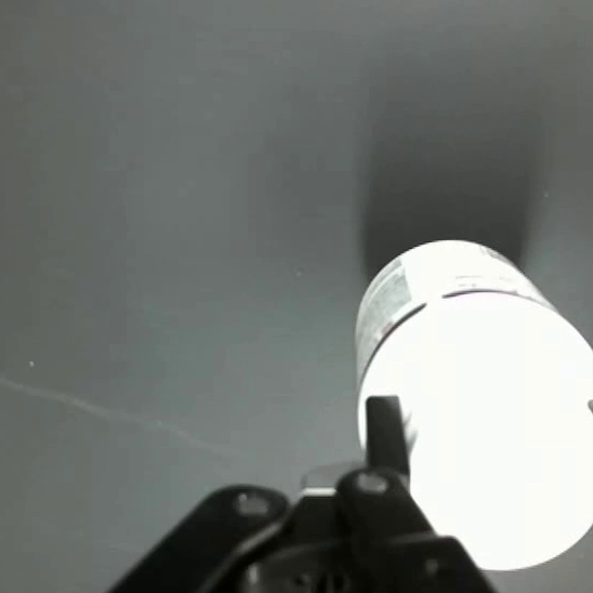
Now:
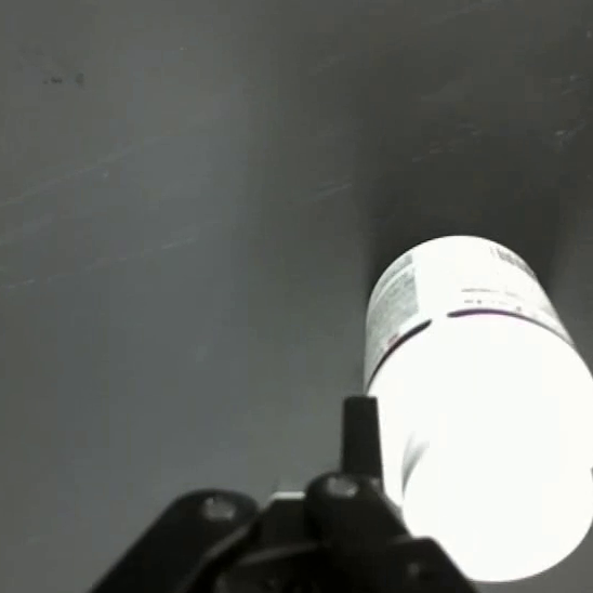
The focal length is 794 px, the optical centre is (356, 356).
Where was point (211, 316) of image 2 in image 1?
out of view
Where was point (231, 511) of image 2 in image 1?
on the gripper
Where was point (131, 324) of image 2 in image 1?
out of view
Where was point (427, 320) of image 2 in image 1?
moved
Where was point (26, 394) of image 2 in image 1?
out of view
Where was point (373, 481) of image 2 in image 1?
on the gripper
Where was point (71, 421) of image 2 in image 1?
out of view
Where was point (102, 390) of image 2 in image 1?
out of view
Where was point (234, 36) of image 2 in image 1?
out of view
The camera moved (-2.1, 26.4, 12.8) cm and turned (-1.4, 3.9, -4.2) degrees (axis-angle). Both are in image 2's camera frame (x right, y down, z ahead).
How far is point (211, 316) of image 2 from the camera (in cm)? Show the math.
Match in image 1: out of view, so can't triangulate
Depth ≈ 25.5 cm
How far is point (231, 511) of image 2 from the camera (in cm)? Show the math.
Match in image 1: it moves with the camera, so can't triangulate
Depth ≈ 11.5 cm
